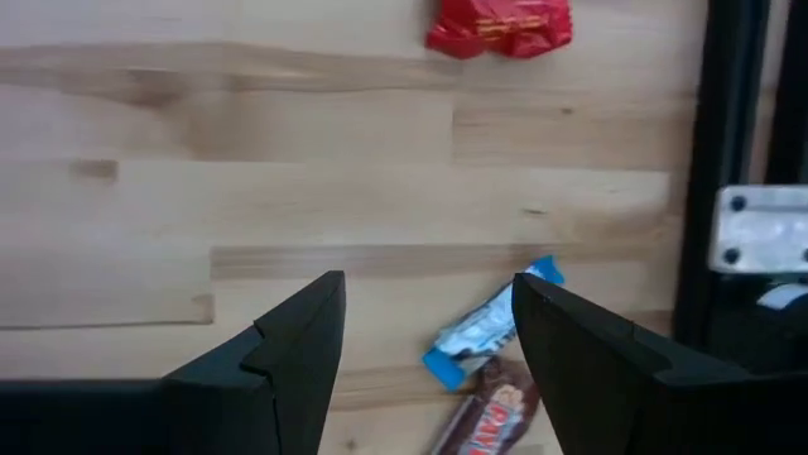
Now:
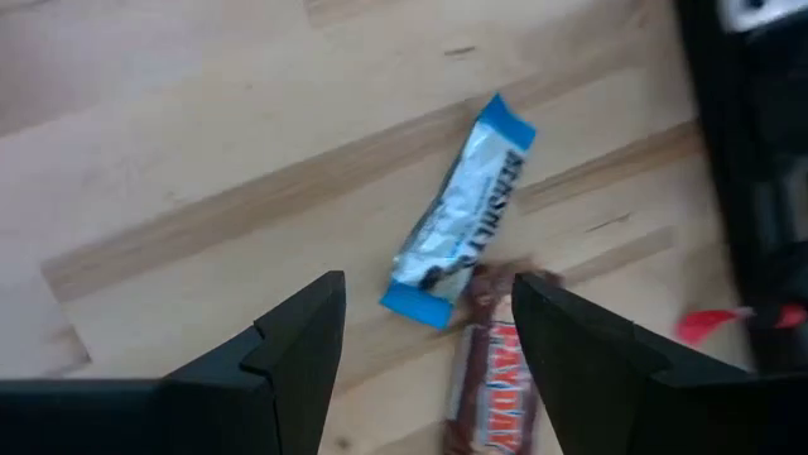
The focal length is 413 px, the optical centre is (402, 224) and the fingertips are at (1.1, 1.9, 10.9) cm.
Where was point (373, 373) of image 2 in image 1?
[388, 403]
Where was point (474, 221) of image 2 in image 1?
[505, 329]
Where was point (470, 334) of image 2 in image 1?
[470, 401]
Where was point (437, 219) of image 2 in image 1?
[480, 317]
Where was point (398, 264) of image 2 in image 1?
[442, 336]
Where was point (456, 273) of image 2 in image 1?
[479, 357]
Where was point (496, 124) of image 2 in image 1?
[542, 271]
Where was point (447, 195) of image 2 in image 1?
[493, 304]
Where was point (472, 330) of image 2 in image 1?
[473, 399]
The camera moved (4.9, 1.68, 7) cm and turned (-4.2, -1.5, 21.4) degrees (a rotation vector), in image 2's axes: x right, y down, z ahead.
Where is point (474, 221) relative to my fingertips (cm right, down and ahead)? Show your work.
Same point in image 1: (505, 329)
Lens distortion: small
Without the rotation = (505, 329) rotated by (4.2, 1.5, -21.4) degrees = (541, 252)
Shift in x = 541 - 474 = 67 px
Pixels from centre = 541 - 402 = 139 px
Depth = (focal length × move right - pixels from centre × move ahead) / shift = (413 × 4.9 - 139 × 7) / 67 = (2023.7 - 973) / 67 = 1050.7 / 67 = 15.7 cm
Right of the camera = (x - centre x) × depth / focal length = (474 - 402) × 15.7 / 413 = 2.7 cm
Down from the camera = (y - centre y) × depth / focal length = (221 - 224) × 15.7 / 413 = -0.1 cm
Offset = (right, down, depth) - fingertips = (2.7, -0.1, 15.7) - (1.1, 1.9, 10.9) = (1.6, -2.0, 4.8) cm
Between the fingers? no
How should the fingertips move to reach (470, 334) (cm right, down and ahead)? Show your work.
Same point in image 1: (470, 401)
Lens distortion: small
Without the rotation = (470, 401) rotated by (4.2, 1.5, -21.4) degrees = (532, 330)
Shift in x = 532 - 470 = 62 px
Pixels from centre = 532 - 402 = 130 px
Depth = (focal length × move right - pixels from centre × move ahead) / shift = (413 × 4.9 - 130 × 7) / 62 = (2023.7 - 910) / 62 = 1113.7 / 62 = 18.0 cm
Right of the camera = (x - centre x) × depth / focal length = (470 - 402) × 18.0 / 413 = 3.0 cm
Down from the camera = (y - centre y) × depth / focal length = (334 - 224) × 18.0 / 413 = 4.8 cm
Offset = (right, down, depth) - fingertips = (3.0, 4.8, 18.0) - (1.1, 1.9, 10.9) = (1.9, 2.9, 7.1) cm
Between the fingers? no
